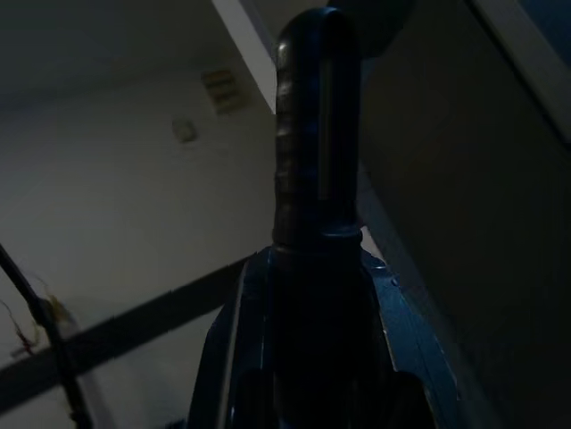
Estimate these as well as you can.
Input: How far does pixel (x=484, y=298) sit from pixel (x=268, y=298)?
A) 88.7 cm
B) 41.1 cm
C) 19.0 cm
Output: A
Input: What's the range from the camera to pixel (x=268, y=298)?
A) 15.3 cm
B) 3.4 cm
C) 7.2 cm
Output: C
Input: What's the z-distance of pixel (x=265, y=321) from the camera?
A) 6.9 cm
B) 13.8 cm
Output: A
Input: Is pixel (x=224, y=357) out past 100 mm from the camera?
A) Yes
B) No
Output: B
